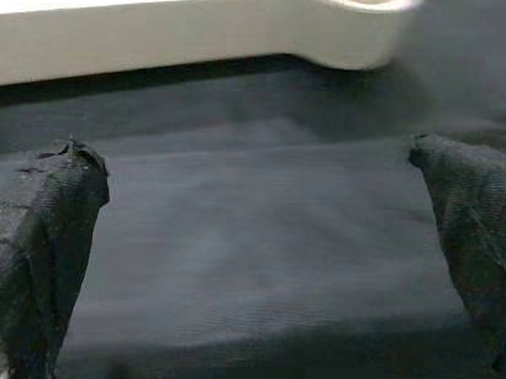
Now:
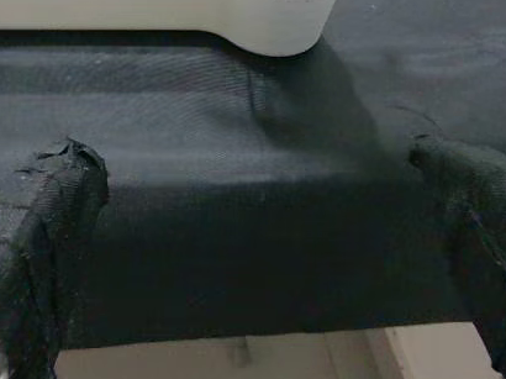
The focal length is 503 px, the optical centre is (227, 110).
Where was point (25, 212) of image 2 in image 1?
on the gripper
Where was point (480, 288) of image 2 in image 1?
on the gripper
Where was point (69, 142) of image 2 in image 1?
on the gripper
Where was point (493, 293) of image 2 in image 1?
on the gripper
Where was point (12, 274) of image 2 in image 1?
on the gripper
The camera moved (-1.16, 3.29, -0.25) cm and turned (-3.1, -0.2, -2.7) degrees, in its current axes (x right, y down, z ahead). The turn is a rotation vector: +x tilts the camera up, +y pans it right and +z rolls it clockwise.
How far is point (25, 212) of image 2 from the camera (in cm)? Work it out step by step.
In image 1: it moves with the camera, so can't triangulate
Depth ~ 7.2 cm
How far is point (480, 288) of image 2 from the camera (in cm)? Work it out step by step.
In image 1: it moves with the camera, so can't triangulate
Depth ~ 8.0 cm
